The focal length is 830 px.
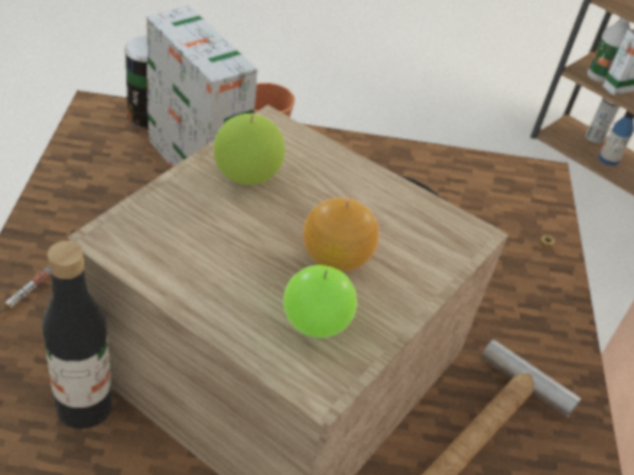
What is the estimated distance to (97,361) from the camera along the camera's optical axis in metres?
0.778

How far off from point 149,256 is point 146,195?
86mm

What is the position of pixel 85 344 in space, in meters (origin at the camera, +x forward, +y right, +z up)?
(0.749, -0.213, -0.099)

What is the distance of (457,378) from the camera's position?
955 millimetres

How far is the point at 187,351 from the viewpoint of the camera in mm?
733

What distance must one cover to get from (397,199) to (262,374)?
270 millimetres

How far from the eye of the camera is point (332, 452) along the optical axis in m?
0.716

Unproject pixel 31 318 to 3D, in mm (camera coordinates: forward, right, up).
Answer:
(933, -331, -94)

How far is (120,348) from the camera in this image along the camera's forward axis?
815 mm

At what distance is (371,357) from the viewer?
2.347 ft

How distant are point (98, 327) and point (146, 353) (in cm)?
5.6

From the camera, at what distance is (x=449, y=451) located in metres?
0.856

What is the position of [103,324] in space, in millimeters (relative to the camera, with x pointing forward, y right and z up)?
(764, -201, -82)

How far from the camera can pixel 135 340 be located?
0.785 meters

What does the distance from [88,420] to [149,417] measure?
0.064 metres

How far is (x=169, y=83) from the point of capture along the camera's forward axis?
1067 mm

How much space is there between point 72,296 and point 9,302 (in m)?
0.257
